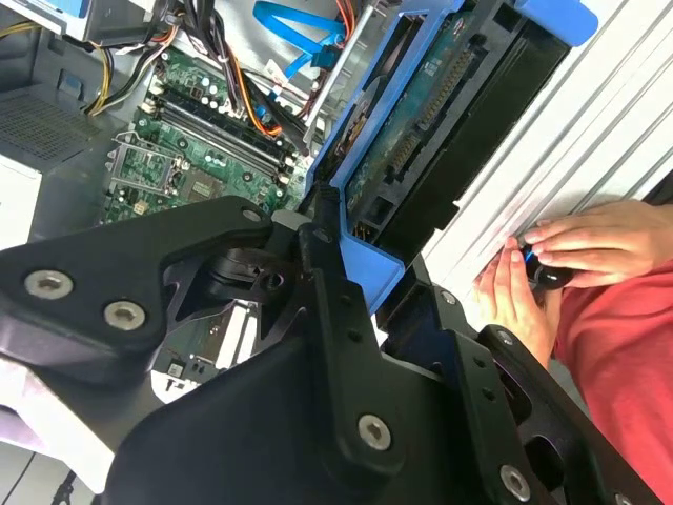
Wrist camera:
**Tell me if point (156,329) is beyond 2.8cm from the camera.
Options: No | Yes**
Yes

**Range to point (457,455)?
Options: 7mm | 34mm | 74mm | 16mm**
74mm

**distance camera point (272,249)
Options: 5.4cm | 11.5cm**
11.5cm

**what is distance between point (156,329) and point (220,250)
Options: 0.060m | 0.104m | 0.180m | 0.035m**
0.035m

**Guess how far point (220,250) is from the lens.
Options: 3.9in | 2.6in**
3.9in

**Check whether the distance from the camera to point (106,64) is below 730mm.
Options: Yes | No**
Yes

